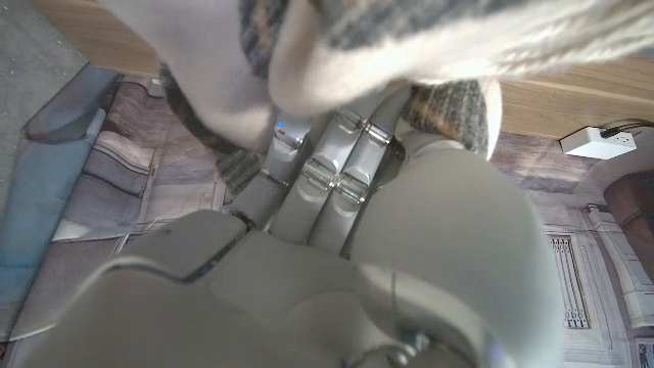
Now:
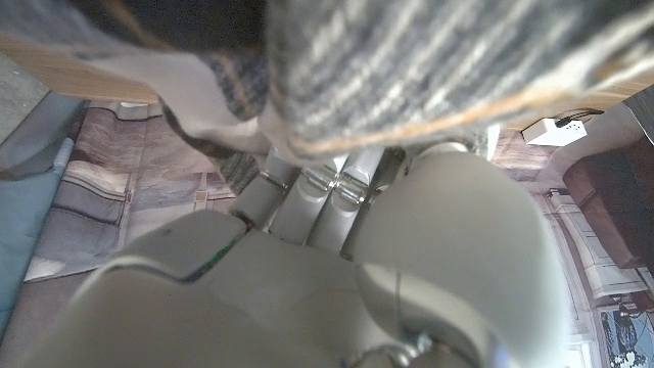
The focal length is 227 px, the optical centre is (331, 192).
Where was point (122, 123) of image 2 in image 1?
[151, 99]
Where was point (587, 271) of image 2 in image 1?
[626, 297]
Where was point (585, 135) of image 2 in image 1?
[633, 149]
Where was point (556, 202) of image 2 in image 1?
[595, 219]
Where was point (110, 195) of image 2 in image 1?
[136, 168]
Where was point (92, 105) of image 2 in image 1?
[125, 80]
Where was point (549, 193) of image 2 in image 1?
[587, 209]
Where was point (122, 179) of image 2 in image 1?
[147, 153]
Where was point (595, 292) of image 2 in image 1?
[634, 322]
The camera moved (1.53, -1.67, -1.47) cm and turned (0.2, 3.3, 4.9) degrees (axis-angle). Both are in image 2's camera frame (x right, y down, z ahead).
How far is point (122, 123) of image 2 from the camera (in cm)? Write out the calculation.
In image 1: (151, 99)
Lens distortion: small, but non-square pixels can throw off triangulation
Depth by eye ≈ 59.5 cm
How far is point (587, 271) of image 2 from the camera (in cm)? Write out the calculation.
In image 1: (626, 297)
Lens distortion: small, but non-square pixels can throw off triangulation
Depth by eye ≈ 57.0 cm
